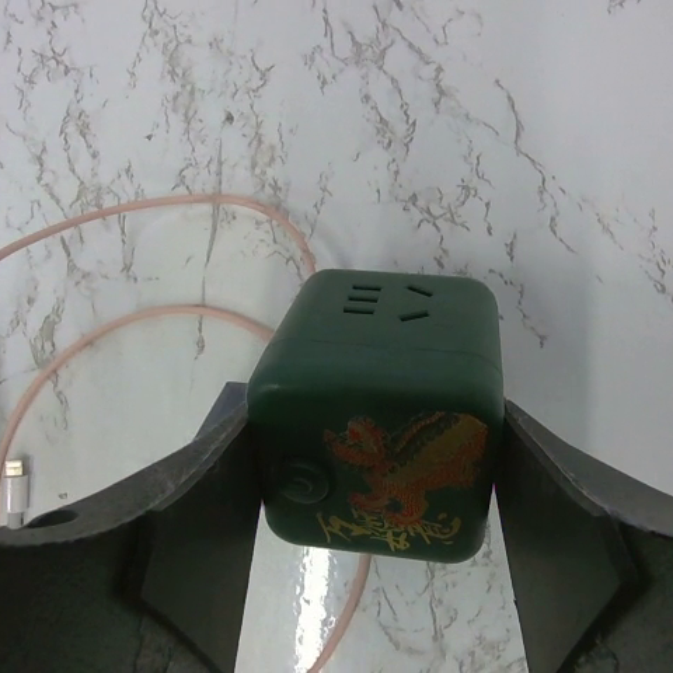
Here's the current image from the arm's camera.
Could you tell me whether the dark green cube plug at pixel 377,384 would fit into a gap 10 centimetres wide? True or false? True
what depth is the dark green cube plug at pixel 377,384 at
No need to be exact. From the lens, the dark green cube plug at pixel 377,384 is about 11 centimetres away.
